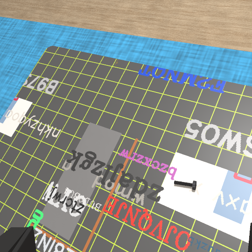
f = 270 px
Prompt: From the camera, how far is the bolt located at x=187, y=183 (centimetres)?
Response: 28.5 cm

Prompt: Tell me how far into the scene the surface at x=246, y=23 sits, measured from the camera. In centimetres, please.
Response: 107.6 cm

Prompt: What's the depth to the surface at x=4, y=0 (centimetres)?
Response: 178.6 cm

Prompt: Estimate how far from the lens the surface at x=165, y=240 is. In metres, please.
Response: 0.275 m

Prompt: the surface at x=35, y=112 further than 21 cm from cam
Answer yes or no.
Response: Yes

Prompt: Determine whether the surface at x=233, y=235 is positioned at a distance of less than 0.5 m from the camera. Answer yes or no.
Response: Yes

